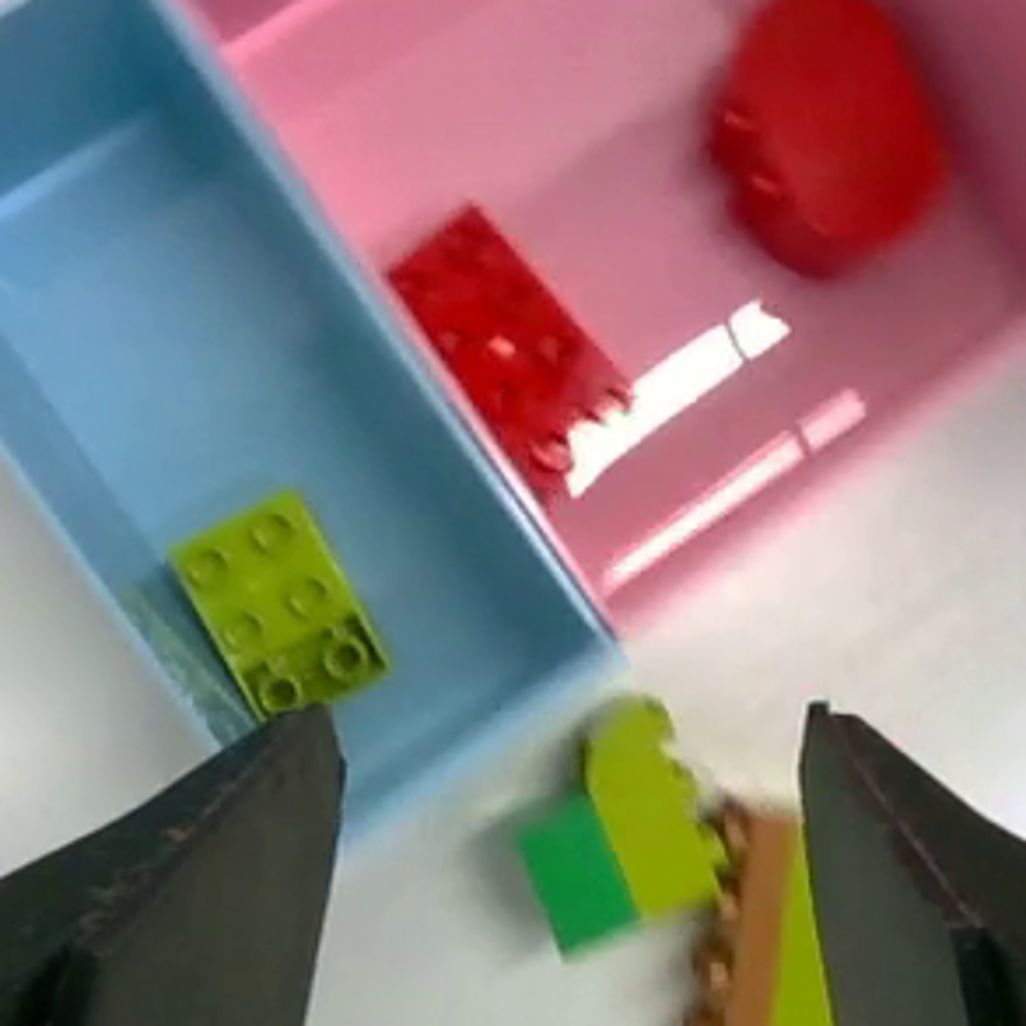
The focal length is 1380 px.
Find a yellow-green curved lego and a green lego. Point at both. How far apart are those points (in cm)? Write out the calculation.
Yellow-green curved lego: pixel (649, 800), depth ≈ 30.5 cm
Green lego: pixel (267, 586), depth ≈ 30.3 cm
Offset in the image plane ≈ 9.7 cm
Depth offset = 30.5 - 30.3 = 0.2 cm
Distance = sqrt(offset in the image plane^2 + depth offset^2) = sqrt(9.7^2 + 0.2^2) = 9.7 cm
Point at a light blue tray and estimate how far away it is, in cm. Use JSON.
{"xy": [78, 218], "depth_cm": 31.9}
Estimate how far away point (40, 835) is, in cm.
31.6
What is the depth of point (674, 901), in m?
0.305
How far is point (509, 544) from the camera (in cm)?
30.5
